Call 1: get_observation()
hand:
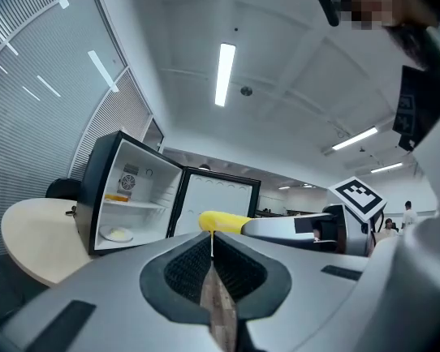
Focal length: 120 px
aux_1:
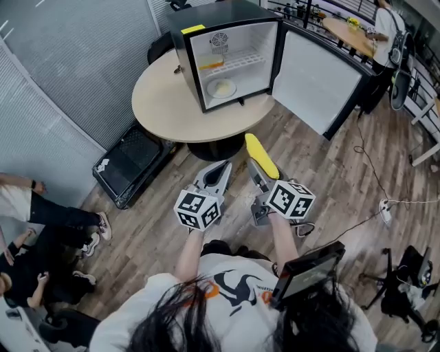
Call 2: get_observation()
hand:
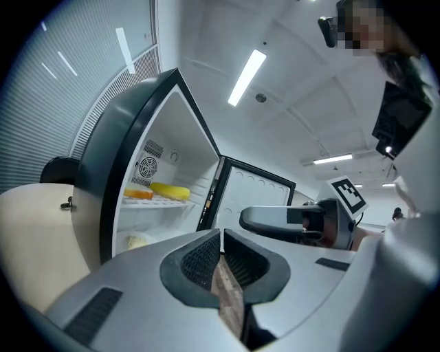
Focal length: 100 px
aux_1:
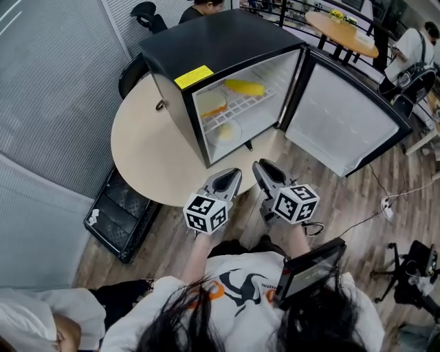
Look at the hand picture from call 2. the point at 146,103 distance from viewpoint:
11 centimeters.
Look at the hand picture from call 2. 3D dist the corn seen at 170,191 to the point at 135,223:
21 centimeters.
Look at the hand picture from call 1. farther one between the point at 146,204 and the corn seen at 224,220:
The point at 146,204.
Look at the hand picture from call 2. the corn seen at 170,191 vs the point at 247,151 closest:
The corn seen at 170,191.
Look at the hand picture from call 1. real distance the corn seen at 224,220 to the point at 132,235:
54 centimeters.
